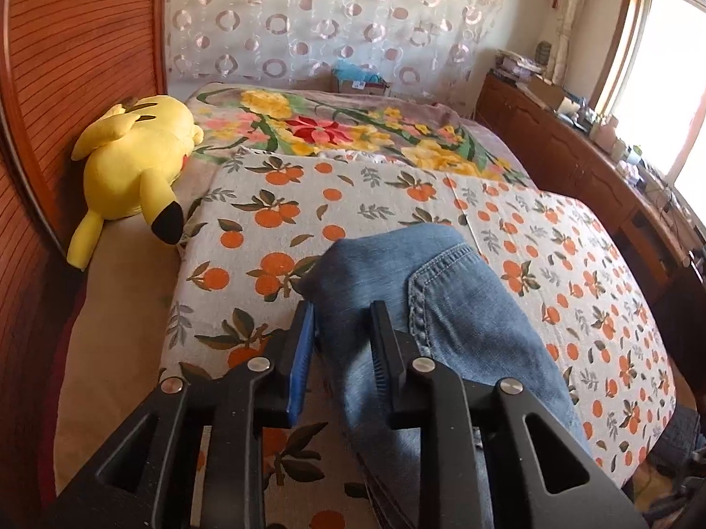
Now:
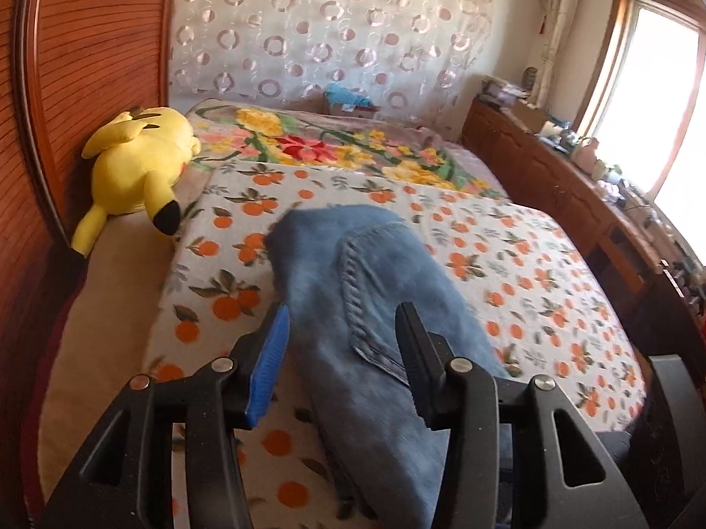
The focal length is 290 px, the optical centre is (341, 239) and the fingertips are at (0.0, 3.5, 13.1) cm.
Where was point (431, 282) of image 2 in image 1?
[511, 325]
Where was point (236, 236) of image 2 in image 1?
[248, 256]
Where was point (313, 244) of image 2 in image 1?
[375, 288]
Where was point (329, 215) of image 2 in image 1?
[387, 243]
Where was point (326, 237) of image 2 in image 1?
[390, 277]
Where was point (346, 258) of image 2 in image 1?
[414, 307]
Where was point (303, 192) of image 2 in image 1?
[329, 192]
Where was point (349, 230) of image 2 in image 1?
[415, 263]
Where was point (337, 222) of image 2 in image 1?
[399, 254]
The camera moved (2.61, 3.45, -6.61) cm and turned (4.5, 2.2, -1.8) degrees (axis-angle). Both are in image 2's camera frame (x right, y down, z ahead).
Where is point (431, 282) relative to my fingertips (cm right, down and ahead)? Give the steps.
Same point in image 1: (511, 325)
Lens distortion: too large to triangulate
Estimated depth ≈ 21.2 cm
Right of the camera ≈ 6.8 cm
Down from the camera ≈ 3.3 cm
Offset = (right, down, depth) − fingertips = (6.8, 3.3, 21.2) − (0.0, 3.5, 13.1) = (6.8, -0.2, 8.1) cm
If I closed now, would that point be between the fingertips? no
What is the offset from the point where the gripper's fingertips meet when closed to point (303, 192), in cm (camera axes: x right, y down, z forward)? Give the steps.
Same point in image 1: (329, 192)
Lens distortion: small
Corrected for the turn = (329, 192) rotated by (-4.5, -2.2, 1.8) degrees = (319, 215)
Disparity in y = 215 − 192 = 23 px
Pixels from centre = 215 − 239 = -24 px
Depth = (focal length × move down − pixels from centre × move ahead) / disparity = (290 × 3.45 − (-24) × (-6.61)) / 23 = (1000.5 − 158.64) / 23 = 841.86 / 23 = 36.6 cm
Right of the camera ≈ -4.9 cm
Down from the camera ≈ -6.1 cm
Offset = (right, down, depth) − fingertips = (-4.9, -6.1, 36.6) − (0.0, 3.5, 13.1) = (-4.9, -9.6, 23.5) cm
If I closed now, would that point be between the fingertips? no
